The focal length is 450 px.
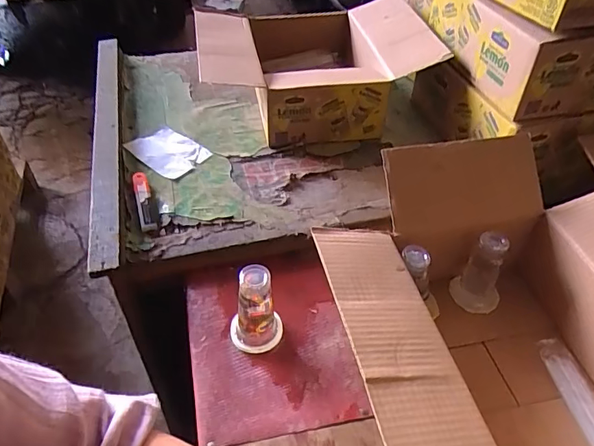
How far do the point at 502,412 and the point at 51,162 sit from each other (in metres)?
1.982

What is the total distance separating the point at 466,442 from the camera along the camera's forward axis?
417 mm

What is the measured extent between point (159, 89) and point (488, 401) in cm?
88.8

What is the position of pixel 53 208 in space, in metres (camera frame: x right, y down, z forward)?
(-0.933, -0.056, 1.731)

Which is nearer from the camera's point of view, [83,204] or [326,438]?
[326,438]

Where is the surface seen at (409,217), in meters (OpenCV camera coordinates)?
(0.164, -0.008, 0.656)

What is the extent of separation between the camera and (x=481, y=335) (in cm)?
65.6

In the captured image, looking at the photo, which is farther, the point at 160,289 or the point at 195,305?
the point at 160,289

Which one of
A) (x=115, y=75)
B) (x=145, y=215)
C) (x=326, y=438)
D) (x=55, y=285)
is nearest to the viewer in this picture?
(x=326, y=438)

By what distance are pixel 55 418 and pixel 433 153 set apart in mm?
540

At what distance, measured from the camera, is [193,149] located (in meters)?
0.874

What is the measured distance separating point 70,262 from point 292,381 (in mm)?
1222

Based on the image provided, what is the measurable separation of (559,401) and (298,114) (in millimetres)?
613

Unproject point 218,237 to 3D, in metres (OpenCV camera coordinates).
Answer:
(-0.127, 0.024, 0.731)

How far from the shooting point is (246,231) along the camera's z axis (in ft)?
2.433

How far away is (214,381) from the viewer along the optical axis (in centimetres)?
59.1

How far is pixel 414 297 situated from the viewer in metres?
0.534

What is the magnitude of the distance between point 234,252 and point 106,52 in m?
0.662

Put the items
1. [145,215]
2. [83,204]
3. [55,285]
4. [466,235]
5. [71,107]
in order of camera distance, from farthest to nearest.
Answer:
[71,107] > [83,204] > [55,285] > [145,215] > [466,235]

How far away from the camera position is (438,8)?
943mm

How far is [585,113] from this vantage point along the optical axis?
78.4cm

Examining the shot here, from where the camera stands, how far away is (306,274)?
0.716 meters

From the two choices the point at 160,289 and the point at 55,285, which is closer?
the point at 160,289
